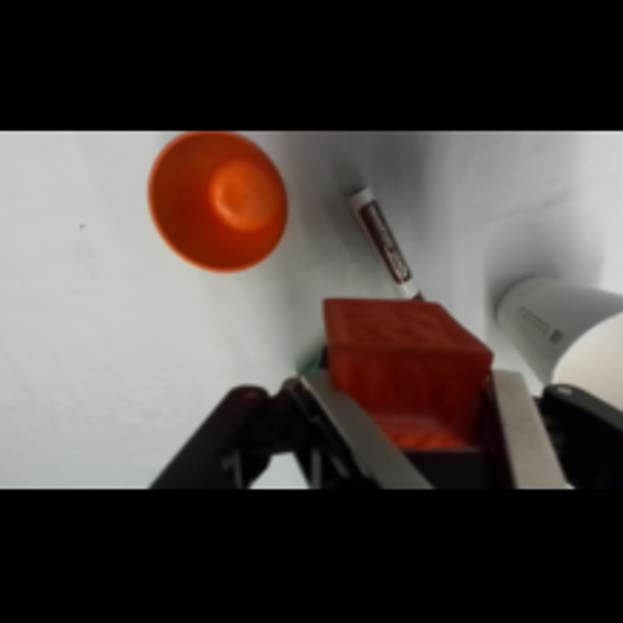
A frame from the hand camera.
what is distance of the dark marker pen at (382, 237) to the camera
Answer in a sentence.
From the lens, the dark marker pen at (382, 237) is about 26.0 cm away.

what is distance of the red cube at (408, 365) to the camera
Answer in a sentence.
From the lens, the red cube at (408, 365) is about 10.8 cm away.

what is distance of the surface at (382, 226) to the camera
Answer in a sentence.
From the lens, the surface at (382, 226) is about 25.8 cm away.

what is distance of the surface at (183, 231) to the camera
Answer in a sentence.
From the lens, the surface at (183, 231) is about 22.0 cm away.

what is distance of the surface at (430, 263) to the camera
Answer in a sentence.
From the lens, the surface at (430, 263) is about 28.3 cm away.

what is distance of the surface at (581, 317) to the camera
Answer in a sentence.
From the lens, the surface at (581, 317) is about 20.5 cm away.

